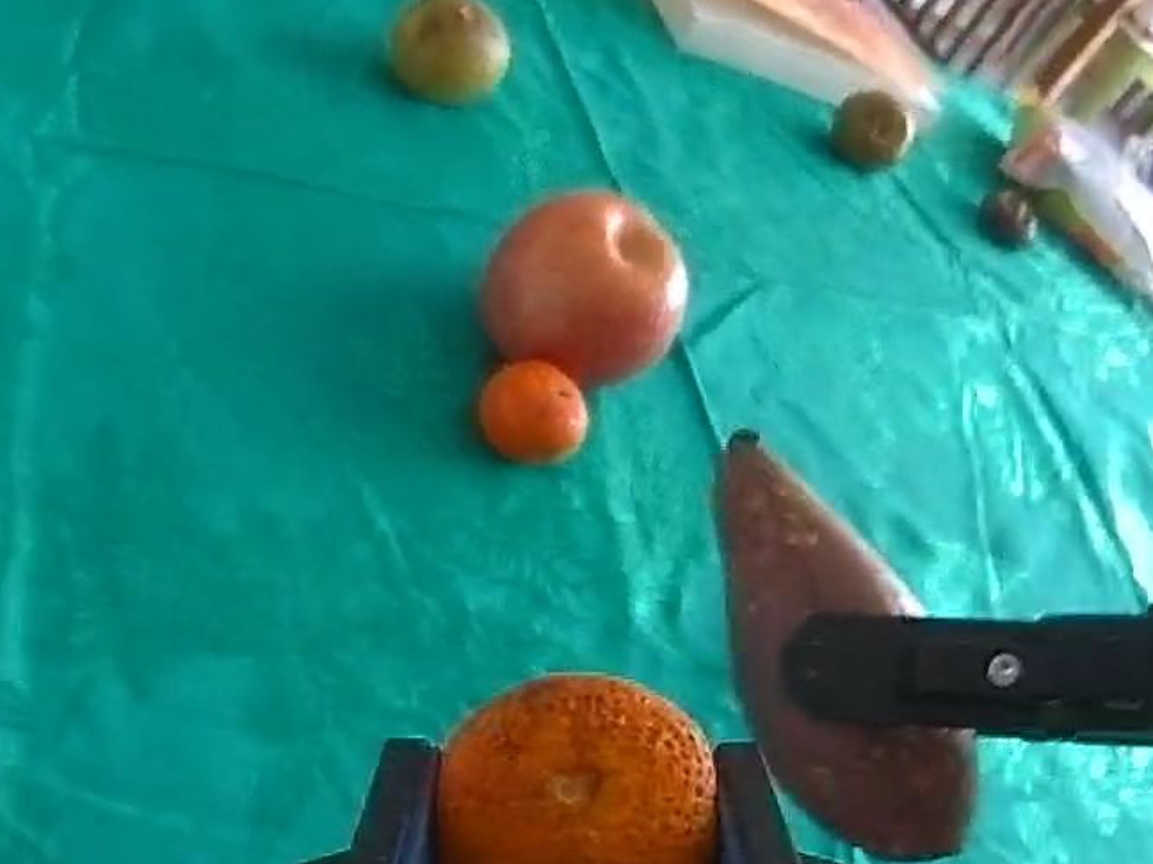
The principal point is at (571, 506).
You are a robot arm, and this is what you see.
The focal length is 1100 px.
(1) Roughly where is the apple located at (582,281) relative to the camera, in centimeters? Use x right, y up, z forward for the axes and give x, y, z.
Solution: (0.5, 6.8, 34.3)
